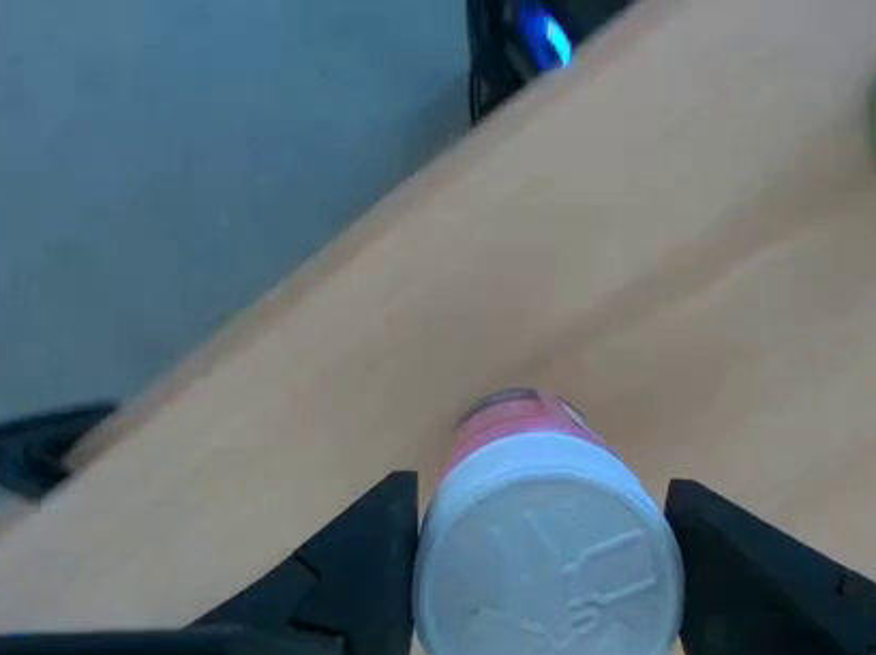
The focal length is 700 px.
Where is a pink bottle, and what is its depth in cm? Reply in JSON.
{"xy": [538, 568], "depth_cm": 9.2}
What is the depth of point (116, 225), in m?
1.026
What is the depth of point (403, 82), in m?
1.020
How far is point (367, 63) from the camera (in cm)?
101.7
